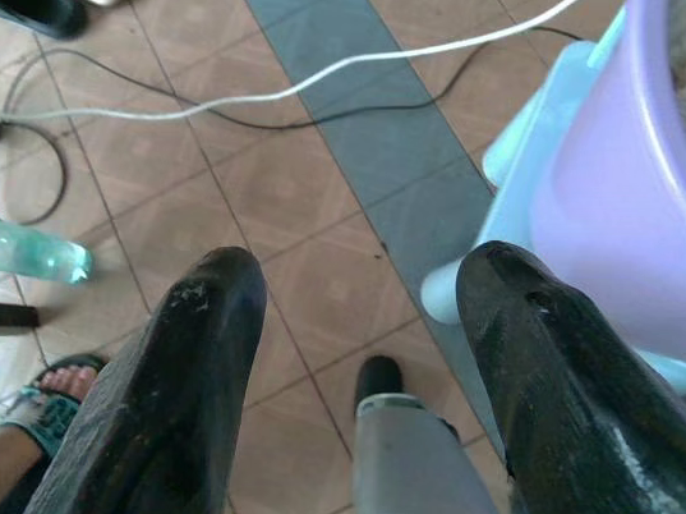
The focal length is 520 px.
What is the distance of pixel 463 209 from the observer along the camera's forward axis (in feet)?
2.615

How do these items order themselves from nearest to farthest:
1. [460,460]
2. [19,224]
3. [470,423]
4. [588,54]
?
[460,460] → [588,54] → [470,423] → [19,224]

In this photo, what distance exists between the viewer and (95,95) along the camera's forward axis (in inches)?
35.21

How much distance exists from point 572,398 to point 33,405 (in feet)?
2.841

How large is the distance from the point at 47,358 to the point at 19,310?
0.293 ft

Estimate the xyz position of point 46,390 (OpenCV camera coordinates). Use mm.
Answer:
(-451, 203, 781)

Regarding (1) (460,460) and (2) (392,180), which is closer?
(1) (460,460)

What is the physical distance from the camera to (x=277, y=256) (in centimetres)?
81.8

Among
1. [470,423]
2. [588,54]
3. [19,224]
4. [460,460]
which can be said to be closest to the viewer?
[460,460]

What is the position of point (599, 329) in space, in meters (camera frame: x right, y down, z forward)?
(0.032, 0.009, 0.066)

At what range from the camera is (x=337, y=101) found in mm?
849

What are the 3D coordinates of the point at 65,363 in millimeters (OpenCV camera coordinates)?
(-441, 170, 817)

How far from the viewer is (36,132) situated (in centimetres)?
89.7

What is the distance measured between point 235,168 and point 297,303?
9.71 inches

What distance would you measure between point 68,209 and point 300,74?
0.455 m

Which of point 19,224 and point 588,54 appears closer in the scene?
point 588,54

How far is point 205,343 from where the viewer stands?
67mm

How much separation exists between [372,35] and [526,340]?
87.9 centimetres

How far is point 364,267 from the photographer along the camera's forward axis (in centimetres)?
80.0

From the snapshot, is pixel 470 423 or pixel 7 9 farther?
pixel 7 9

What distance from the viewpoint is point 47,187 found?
0.876 meters

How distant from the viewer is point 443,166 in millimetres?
813

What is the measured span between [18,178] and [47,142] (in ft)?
0.264
